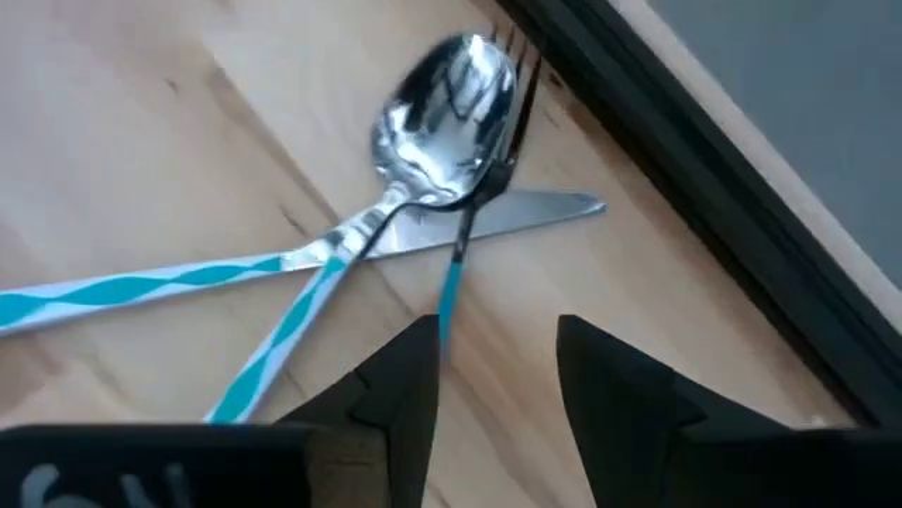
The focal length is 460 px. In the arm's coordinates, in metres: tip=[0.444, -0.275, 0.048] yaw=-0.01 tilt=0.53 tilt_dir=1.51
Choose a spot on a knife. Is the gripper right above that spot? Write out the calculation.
Knife: pixel (529, 212)
Going straight down, the gripper lands at: (488, 331)
Gap right in the picture ≈ 0.014 m
Gap up in the picture ≈ 0.039 m
Picture right, in the arm's axes = (cos(yaw), sin(yaw)) = (cos(-0.01), sin(-0.01)) = (1.000, -0.010)
Picture up, in the arm's axes = (-sin(yaw), cos(yaw)) = (0.010, 1.000)
Move = gap right * picture right + gap up * picture up = 0.014 * (1.000, -0.010) + 0.039 * (0.010, 1.000) = (0.014, 0.039) m
New position = tip + move = (0.444, -0.275) + (0.014, 0.039) = (0.458, -0.236) m
Distance to move = sqrt(0.014^2 + 0.039^2) = 0.041 m
Lined up (within 0.02 m)? 0.041 >= 0.02, so no
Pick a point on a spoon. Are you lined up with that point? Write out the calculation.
Spoon: pixel (440, 99)
Going straight down, the gripper lands at: (488, 331)
Gap right in the picture ≈ -0.016 m
Gap up in the picture ≈ 0.068 m
Picture right, in the arm's axes = (cos(yaw), sin(yaw)) = (cos(-0.01), sin(-0.01)) = (1.000, -0.010)
Picture up, in the arm's axes = (-sin(yaw), cos(yaw)) = (0.010, 1.000)
Move = gap right * picture right + gap up * picture up = -0.016 * (1.000, -0.010) + 0.068 * (0.010, 1.000) = (-0.015, 0.068) m
New position = tip + move = (0.444, -0.275) + (-0.015, 0.068) = (0.429, -0.207) m
Distance to move = sqrt((-0.015)^2 + 0.068^2) = 0.070 m
Lined up (within 0.02 m)? 0.070 >= 0.02, so no
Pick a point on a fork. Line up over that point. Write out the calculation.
Fork: pixel (498, 179)
Going straight down, the gripper lands at: (488, 331)
Gap right in the picture ≈ 0.004 m
Gap up in the picture ≈ 0.049 m
Picture right, in the arm's axes = (cos(yaw), sin(yaw)) = (cos(-0.01), sin(-0.01)) = (1.000, -0.010)
Picture up, in the arm's axes = (-sin(yaw), cos(yaw)) = (0.010, 1.000)
Move = gap right * picture right + gap up * picture up = 0.004 * (1.000, -0.010) + 0.049 * (0.010, 1.000) = (0.004, 0.049) m
New position = tip + move = (0.444, -0.275) + (0.004, 0.049) = (0.448, -0.226) m
Distance to move = sqrt(0.004^2 + 0.049^2) = 0.049 m
Lined up before moving (within 0.02 m)? 0.049 >= 0.02, so no
